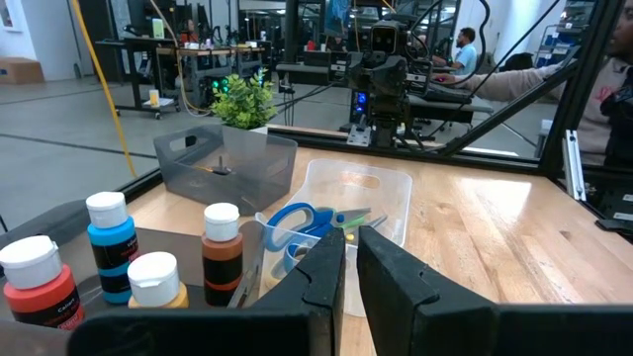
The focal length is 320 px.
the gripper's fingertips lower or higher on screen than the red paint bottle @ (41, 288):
higher
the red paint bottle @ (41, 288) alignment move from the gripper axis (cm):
left by 18.7, down by 7.7
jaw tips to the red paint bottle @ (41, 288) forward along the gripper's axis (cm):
6.9
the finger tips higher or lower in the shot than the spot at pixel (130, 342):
higher
